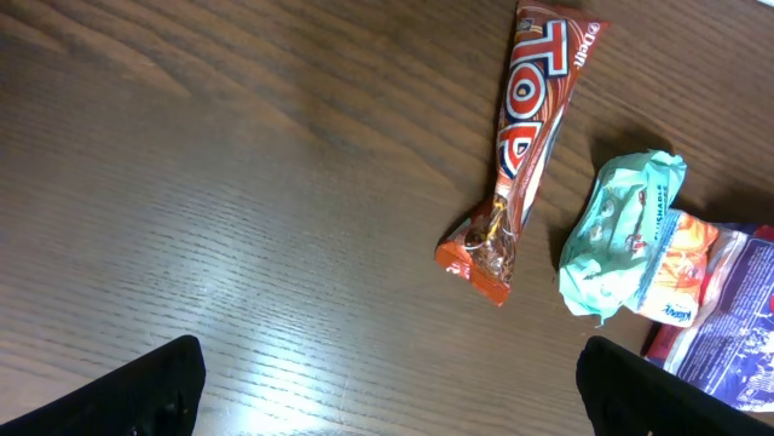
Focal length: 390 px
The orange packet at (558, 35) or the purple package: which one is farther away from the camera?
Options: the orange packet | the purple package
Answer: the purple package
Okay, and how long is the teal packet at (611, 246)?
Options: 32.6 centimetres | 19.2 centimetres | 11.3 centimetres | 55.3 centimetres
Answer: 11.3 centimetres
